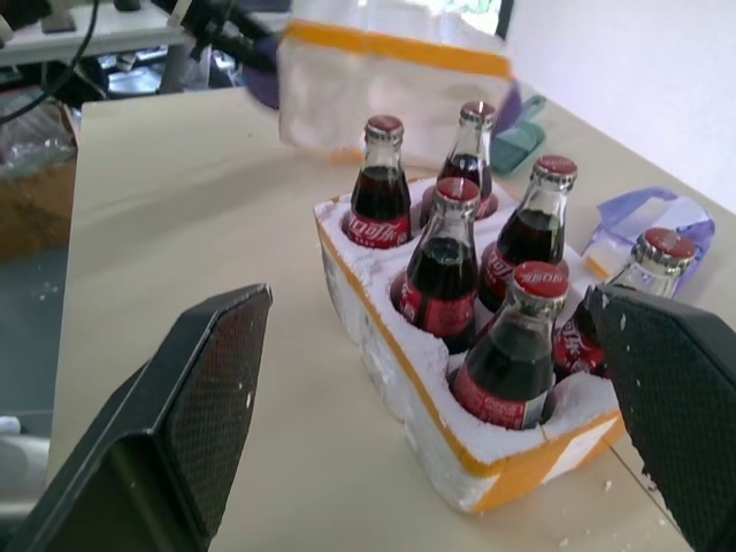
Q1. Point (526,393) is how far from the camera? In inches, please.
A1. 10

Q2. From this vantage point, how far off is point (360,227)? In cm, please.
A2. 36

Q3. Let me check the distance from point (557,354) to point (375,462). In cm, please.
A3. 15

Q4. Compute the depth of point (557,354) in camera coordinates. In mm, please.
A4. 299

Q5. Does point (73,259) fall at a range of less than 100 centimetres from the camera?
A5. Yes.

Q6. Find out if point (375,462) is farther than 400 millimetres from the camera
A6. No.

